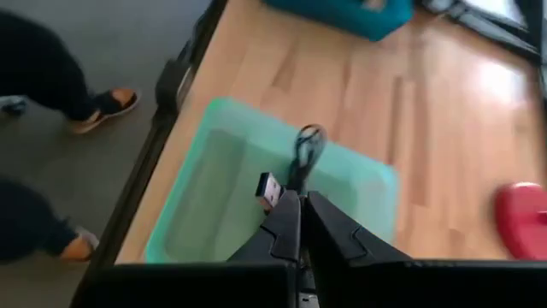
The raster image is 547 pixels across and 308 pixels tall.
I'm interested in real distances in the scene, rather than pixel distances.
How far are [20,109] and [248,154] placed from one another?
3.411 feet

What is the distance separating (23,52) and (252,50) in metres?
0.575

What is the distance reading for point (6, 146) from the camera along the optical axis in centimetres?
89.9

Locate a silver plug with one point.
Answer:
(268, 187)

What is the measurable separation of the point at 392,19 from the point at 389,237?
0.344m

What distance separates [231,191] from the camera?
1.107 ft

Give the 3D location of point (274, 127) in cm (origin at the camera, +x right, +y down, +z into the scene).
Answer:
(-0.5, -3.8, 38.3)

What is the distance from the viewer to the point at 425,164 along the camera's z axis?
45.9 cm

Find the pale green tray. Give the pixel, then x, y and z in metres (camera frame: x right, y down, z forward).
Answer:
(213, 185), at (-0.079, 0.037, 0.332)

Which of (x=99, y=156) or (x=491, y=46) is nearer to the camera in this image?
(x=491, y=46)

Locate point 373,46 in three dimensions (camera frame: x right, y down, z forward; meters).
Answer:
(0.171, -0.195, 0.499)

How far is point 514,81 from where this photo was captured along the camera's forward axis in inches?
24.59

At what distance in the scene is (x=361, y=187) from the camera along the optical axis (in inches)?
15.88

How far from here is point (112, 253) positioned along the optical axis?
27.8 cm

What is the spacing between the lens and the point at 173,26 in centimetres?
120.8

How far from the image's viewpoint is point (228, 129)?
358 mm

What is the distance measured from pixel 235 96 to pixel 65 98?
675 mm

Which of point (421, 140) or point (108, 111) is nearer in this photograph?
point (421, 140)

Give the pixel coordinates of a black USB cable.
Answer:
(308, 144)

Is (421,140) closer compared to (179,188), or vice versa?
(179,188)
